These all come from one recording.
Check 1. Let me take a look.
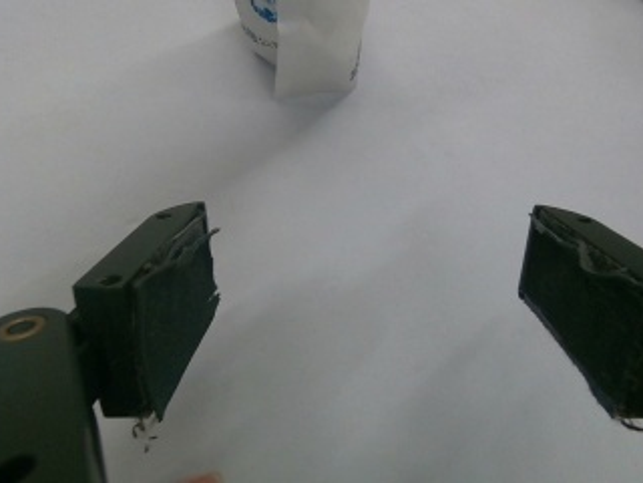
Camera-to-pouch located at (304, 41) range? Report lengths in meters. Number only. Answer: 0.142
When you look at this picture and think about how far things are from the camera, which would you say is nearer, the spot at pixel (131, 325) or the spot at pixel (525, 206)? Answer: spot at pixel (131, 325)
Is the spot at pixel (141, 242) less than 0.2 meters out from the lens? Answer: Yes
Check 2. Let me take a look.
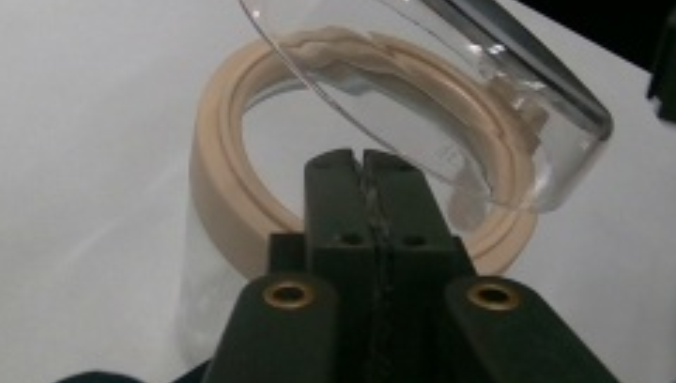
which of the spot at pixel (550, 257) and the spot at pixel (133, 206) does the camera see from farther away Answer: spot at pixel (550, 257)
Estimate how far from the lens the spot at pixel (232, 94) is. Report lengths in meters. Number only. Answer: 0.137
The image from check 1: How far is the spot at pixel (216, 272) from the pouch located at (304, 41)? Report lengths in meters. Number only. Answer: 0.079
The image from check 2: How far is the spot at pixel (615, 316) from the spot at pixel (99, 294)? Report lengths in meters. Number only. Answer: 0.198
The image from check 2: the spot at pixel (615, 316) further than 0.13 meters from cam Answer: Yes
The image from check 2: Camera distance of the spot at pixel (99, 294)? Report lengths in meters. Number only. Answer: 0.199
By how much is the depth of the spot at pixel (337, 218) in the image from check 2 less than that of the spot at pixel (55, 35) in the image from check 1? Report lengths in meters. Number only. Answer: 0.076
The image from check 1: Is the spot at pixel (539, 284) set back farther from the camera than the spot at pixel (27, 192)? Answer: No
